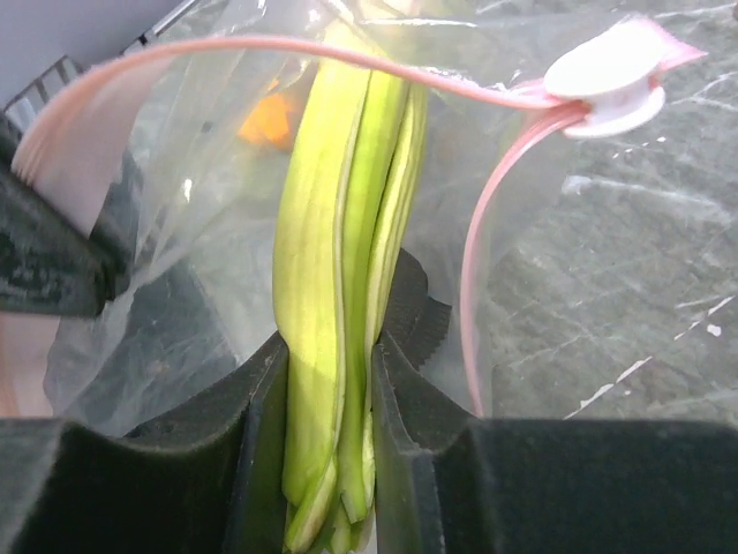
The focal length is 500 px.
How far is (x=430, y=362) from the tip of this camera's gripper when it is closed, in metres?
0.19

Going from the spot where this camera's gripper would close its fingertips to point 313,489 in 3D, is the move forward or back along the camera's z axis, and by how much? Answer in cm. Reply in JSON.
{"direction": "back", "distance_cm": 3.3}

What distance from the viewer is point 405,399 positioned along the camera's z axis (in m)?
0.09

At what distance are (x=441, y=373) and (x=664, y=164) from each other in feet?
0.65

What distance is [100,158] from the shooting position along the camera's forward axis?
90 millimetres

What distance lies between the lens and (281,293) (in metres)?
0.13

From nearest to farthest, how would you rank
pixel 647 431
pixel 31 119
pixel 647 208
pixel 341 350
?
pixel 647 431 → pixel 341 350 → pixel 647 208 → pixel 31 119

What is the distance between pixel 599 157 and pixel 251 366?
31.2cm

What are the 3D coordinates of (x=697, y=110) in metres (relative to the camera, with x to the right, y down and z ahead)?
(0.216, -0.110, 0.332)

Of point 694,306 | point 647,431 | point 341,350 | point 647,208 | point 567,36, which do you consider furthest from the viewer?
point 567,36

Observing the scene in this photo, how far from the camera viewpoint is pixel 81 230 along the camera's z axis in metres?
0.09

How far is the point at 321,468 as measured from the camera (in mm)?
117

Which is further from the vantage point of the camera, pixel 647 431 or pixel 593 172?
pixel 593 172

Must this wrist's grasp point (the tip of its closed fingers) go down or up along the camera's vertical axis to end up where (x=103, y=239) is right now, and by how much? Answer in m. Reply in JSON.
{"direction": "up", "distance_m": 0.025}

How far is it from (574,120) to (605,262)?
223 millimetres

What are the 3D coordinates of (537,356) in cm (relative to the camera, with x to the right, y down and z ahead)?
(10.5, 4.9, 31.5)

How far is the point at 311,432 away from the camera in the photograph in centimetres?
11.9

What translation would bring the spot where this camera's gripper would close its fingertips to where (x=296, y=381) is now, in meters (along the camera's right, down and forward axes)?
(-0.007, 0.007, -0.028)

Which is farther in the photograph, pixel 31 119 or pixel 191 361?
pixel 31 119

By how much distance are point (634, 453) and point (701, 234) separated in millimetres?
336

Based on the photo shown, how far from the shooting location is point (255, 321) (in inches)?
14.77

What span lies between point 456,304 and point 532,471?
1.019 ft

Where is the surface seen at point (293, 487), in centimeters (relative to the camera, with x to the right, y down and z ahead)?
(-1.8, 4.9, 11.7)

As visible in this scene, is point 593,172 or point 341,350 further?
point 593,172

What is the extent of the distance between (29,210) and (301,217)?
6.2 centimetres

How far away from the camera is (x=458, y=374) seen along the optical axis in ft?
1.05

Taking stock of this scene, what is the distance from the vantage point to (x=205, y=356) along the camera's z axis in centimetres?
37.6
